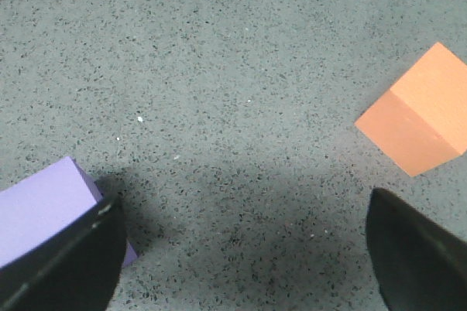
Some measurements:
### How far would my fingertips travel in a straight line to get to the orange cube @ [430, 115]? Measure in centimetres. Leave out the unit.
17.8

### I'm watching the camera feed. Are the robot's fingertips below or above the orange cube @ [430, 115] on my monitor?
below

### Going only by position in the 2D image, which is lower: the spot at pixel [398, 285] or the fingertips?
the spot at pixel [398, 285]

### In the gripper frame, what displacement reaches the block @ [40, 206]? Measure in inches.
4.2 to the left, 1.5 down, 2.6 forward

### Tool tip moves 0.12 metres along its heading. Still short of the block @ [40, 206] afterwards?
no

